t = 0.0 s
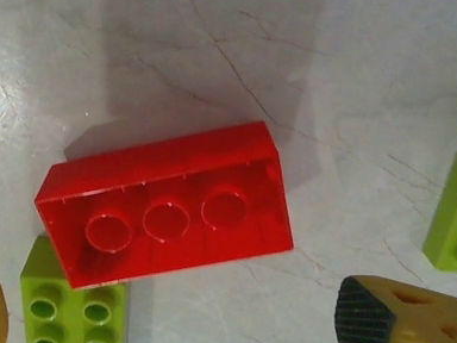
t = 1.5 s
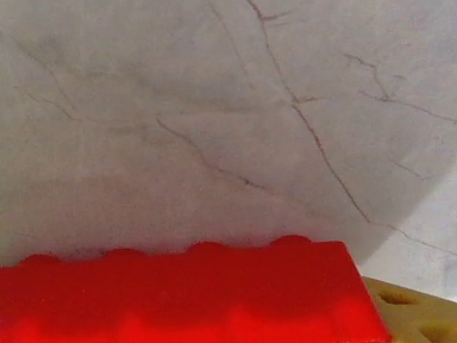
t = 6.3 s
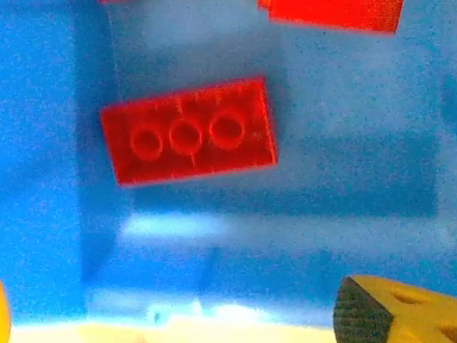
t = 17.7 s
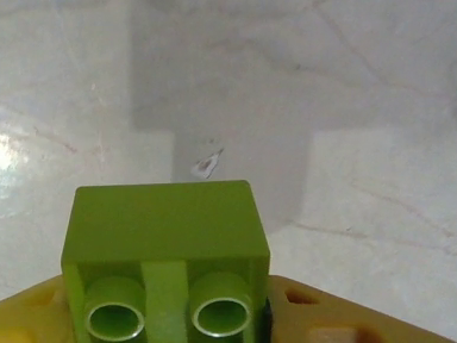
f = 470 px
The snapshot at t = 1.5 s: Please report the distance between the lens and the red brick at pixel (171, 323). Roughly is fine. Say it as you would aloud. seven centimetres
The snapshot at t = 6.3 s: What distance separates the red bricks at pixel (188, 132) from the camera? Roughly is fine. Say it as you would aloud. eighteen centimetres
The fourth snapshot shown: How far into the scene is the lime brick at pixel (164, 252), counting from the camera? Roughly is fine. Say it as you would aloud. seven centimetres
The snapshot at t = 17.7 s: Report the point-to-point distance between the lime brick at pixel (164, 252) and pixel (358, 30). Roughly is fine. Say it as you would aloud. eight centimetres
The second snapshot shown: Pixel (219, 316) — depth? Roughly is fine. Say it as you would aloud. seven centimetres
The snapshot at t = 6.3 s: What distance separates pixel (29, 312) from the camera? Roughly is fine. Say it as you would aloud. fourteen centimetres
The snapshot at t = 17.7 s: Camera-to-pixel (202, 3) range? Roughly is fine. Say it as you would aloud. twelve centimetres
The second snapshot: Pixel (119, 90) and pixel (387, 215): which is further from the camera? pixel (387, 215)
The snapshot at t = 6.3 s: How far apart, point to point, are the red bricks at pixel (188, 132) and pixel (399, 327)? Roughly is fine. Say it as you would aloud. twelve centimetres
